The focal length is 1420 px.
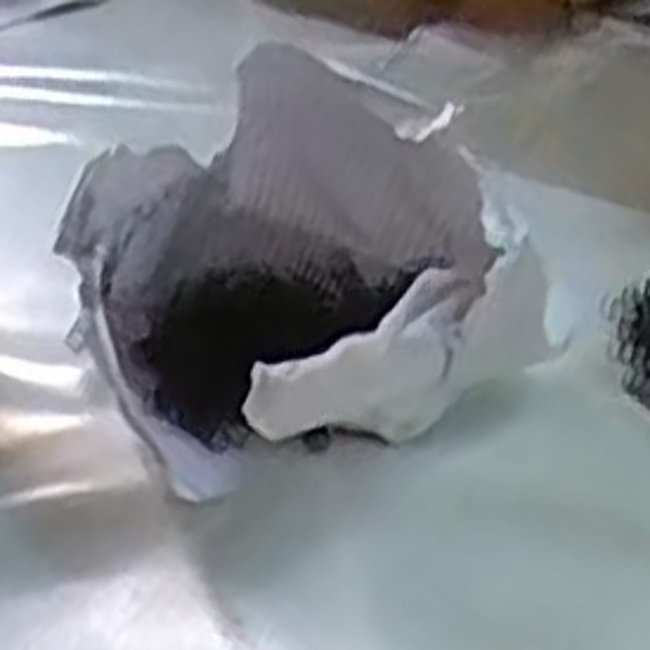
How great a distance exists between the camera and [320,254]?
74.6 centimetres

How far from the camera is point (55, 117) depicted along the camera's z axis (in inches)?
40.43

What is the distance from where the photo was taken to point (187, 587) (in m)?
0.591

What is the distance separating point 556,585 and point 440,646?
55mm

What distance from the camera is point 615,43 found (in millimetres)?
948

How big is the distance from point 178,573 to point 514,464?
156 mm

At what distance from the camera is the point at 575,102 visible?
973mm

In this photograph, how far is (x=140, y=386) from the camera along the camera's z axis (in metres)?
0.672

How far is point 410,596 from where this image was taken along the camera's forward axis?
22.23 inches

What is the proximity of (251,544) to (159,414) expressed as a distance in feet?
0.314

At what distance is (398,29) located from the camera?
43.46 inches

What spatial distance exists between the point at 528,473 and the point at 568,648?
0.354 ft

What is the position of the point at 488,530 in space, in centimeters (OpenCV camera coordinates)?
(6.9, 8.7, 59.3)

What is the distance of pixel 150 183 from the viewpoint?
27.54 inches

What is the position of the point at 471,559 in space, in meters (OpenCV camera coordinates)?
(0.060, 0.096, 0.580)

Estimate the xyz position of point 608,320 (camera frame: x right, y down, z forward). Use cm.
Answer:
(14.1, -0.2, 71.1)
